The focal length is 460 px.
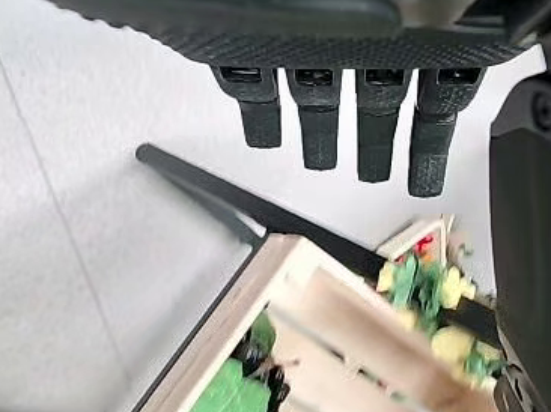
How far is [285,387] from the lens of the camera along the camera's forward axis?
0.42 metres

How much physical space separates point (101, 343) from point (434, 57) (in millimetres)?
817

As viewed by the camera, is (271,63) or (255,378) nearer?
(271,63)

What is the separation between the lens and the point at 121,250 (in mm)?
761

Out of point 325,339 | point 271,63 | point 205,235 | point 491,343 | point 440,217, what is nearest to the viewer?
point 271,63

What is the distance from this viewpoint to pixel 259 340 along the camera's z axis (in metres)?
0.42

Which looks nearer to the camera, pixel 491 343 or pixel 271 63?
pixel 271 63

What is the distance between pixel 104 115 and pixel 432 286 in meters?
0.52

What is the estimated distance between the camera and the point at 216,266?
90.4 cm

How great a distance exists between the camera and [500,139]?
0.236 feet

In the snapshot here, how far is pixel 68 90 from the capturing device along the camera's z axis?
637mm

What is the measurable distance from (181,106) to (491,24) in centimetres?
71.7

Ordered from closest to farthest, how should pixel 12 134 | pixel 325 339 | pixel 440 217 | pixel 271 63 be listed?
pixel 271 63 → pixel 325 339 → pixel 12 134 → pixel 440 217

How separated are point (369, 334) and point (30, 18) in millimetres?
538

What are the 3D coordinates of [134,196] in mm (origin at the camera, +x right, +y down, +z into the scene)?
(-214, -15, 744)

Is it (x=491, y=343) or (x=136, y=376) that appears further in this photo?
(x=136, y=376)

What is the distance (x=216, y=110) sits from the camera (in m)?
0.79

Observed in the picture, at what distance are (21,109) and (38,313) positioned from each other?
11.49 inches

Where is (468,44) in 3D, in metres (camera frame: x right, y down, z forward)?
(0.032, -0.027, 0.071)

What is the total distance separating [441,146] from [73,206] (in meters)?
0.64

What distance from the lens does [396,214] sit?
51.74 inches

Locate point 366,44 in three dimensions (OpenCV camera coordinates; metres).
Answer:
(0.015, -0.027, 0.074)

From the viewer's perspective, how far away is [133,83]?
688 millimetres
